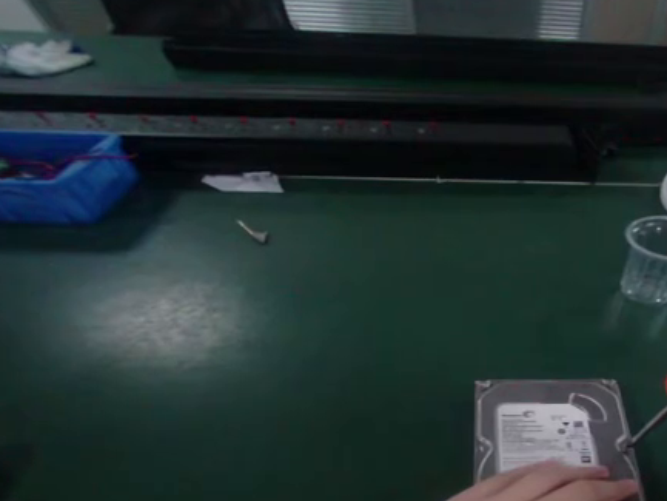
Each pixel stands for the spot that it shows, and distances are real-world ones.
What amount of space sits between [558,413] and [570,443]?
2.8cm

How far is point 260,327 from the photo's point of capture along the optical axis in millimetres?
585

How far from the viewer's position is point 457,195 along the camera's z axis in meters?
0.600

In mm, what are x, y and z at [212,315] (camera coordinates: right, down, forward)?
(-118, 95, 587)

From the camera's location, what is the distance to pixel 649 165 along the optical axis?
561 mm

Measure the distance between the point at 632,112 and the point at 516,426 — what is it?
55.1 cm

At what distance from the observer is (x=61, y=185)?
60.1 centimetres

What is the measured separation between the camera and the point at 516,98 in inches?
25.85

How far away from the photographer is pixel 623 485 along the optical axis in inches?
7.78

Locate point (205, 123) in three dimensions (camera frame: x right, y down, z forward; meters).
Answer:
(-0.118, -0.170, 0.692)

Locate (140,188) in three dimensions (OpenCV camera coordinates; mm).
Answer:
(-182, -73, 669)

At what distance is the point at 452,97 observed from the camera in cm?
68.3

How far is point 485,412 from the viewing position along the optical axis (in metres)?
0.285

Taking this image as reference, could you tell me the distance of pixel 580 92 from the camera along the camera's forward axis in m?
0.667
